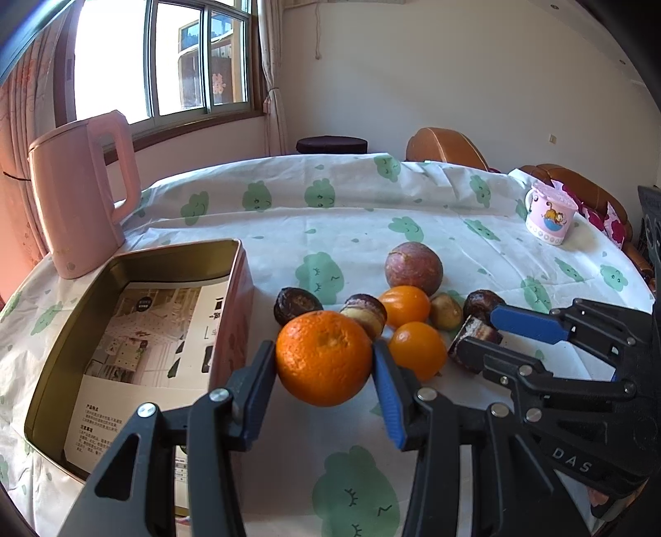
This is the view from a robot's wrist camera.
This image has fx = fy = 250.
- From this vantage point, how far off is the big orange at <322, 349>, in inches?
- ~4.0 inches
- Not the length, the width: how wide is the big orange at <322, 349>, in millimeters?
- ~41 millimeters
